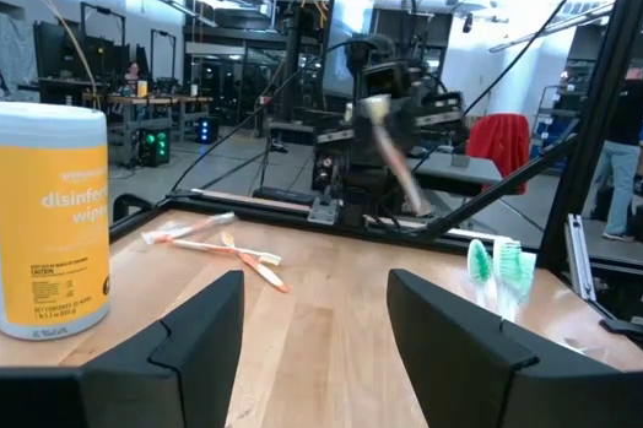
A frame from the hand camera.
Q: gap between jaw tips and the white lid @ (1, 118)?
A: Approximately 321 mm
